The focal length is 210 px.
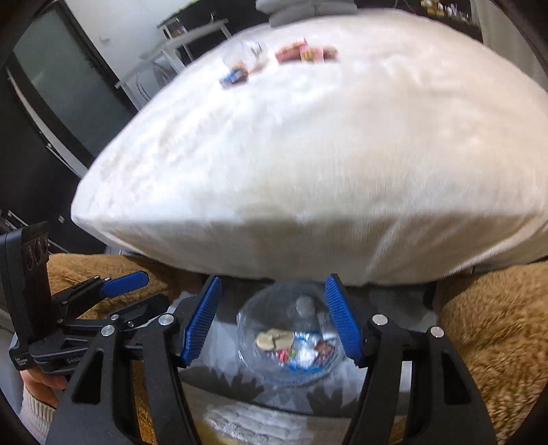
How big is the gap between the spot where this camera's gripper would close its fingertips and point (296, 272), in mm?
138

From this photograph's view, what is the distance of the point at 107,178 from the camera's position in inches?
12.74

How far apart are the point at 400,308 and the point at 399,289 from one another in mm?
55

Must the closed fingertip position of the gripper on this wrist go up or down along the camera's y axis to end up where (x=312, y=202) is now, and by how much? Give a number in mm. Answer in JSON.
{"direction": "up", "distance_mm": 57}

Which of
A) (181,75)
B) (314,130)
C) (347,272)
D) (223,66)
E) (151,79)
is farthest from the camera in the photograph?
(151,79)

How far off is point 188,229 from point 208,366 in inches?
22.23

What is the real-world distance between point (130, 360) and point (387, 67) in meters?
0.358

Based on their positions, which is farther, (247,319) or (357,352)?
(247,319)

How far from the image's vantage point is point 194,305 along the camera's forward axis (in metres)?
0.088

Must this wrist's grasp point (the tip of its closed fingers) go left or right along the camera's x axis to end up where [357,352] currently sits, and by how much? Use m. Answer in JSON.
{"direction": "right", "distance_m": 0.032}

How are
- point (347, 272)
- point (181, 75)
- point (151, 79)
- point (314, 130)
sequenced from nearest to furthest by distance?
point (314, 130)
point (347, 272)
point (181, 75)
point (151, 79)

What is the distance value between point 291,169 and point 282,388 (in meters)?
0.572

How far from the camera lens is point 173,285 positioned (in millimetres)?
445

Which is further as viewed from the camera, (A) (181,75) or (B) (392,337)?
(A) (181,75)

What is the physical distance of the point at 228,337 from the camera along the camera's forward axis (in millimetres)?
589

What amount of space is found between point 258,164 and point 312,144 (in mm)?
55

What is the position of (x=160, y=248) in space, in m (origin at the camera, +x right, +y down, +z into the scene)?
(-0.174, 0.032, 0.296)

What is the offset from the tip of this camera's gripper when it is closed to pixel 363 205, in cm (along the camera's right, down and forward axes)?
(7.3, -5.4, 2.7)

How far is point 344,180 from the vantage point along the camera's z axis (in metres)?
0.159

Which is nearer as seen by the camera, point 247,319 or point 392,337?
point 392,337

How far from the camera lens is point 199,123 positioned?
0.260 metres

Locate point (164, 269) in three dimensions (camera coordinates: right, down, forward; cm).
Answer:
(-24.8, 9.8, 43.7)

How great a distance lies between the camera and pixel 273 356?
0.480m

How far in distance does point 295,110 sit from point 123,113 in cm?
169.5

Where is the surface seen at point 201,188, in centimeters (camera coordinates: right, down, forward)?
(-7.5, -4.3, 21.6)

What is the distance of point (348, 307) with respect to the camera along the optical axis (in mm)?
87

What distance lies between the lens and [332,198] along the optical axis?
0.540 feet
